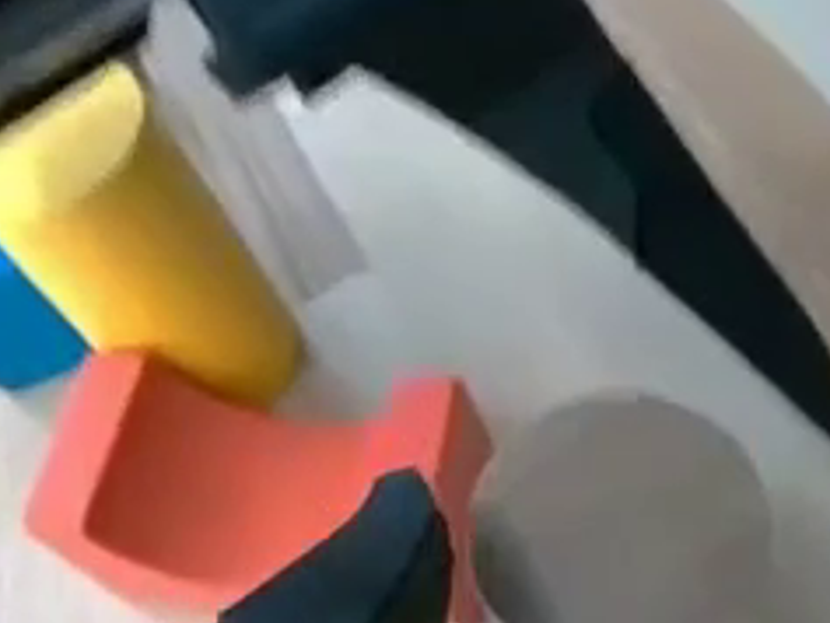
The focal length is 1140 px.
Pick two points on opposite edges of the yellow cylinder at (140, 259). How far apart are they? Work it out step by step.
Actual span ~ 2.7 cm
Edge pixels: (64, 309), (219, 208)
Apparent span = sqrt((219 - 64)**2 + (309 - 208)**2) = 185 px
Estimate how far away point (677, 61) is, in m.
0.224
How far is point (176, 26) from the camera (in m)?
0.256
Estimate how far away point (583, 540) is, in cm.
11.1
